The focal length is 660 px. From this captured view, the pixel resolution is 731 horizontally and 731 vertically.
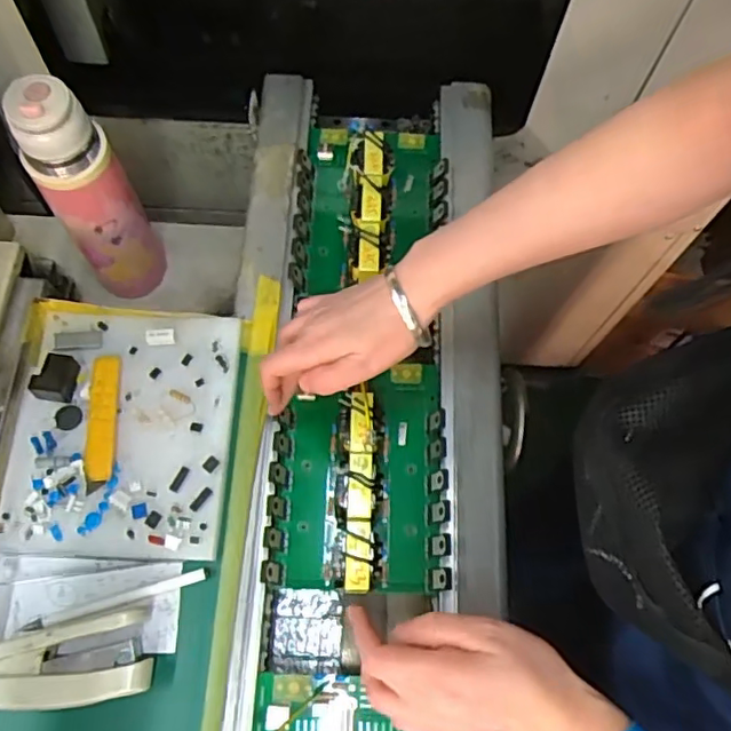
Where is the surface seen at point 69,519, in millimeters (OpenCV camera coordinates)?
(-211, 110, 464)

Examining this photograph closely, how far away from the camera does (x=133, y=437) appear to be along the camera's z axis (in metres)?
0.490

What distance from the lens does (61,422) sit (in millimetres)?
492

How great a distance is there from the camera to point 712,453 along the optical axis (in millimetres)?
391

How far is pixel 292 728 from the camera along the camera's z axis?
0.438 m

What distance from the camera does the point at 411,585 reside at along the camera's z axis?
1.562 ft

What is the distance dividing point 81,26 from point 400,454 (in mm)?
614

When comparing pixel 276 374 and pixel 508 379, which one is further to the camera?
pixel 508 379

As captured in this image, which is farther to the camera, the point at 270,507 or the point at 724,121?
the point at 270,507

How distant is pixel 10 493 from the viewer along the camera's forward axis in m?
0.469

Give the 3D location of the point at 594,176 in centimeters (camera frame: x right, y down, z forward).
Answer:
(12.7, -10.5, 37.0)

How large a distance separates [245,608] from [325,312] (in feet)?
0.699

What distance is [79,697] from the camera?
41.1 centimetres

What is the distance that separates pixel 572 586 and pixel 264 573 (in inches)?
11.73

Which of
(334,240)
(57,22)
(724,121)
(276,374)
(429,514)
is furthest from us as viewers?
(57,22)

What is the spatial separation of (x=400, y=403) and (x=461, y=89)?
321 millimetres

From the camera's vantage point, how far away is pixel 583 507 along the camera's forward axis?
473 mm

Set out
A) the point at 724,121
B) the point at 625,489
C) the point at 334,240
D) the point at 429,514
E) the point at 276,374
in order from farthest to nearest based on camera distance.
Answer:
the point at 334,240
the point at 429,514
the point at 276,374
the point at 625,489
the point at 724,121

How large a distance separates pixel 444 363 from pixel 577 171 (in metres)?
0.202

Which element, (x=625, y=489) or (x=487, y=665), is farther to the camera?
(x=625, y=489)

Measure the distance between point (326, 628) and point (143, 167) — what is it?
0.547 metres

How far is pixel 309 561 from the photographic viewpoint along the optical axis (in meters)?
0.479

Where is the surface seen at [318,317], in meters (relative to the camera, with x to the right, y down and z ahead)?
(-0.031, -0.032, 0.436)
